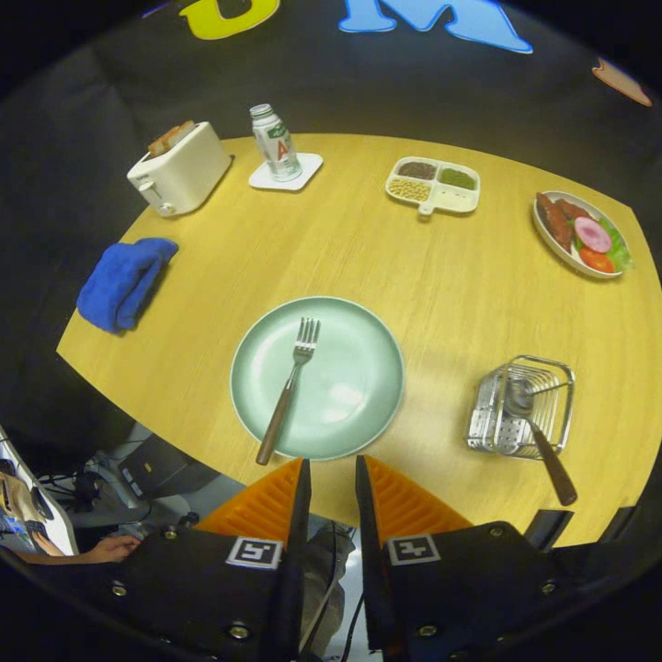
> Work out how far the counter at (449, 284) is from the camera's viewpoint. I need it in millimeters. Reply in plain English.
From where the picture was taken, the counter at (449, 284) is about 378 mm away.
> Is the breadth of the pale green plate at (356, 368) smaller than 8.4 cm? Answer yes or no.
no
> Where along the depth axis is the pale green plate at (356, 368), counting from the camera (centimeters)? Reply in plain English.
The depth of the pale green plate at (356, 368) is 35.3 cm.
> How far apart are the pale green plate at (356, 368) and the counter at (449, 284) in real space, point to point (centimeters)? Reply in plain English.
The estimated distance from the counter at (449, 284) to the pale green plate at (356, 368) is 18.3 cm.
